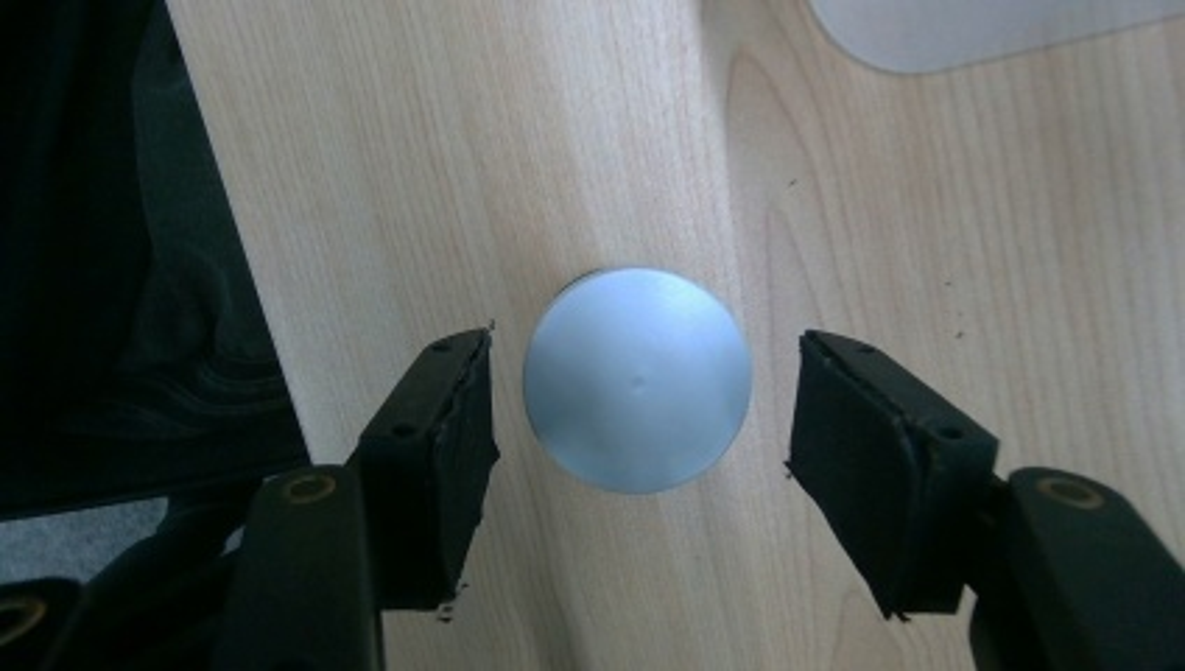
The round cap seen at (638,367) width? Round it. 4 cm
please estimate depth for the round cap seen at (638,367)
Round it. 11 cm
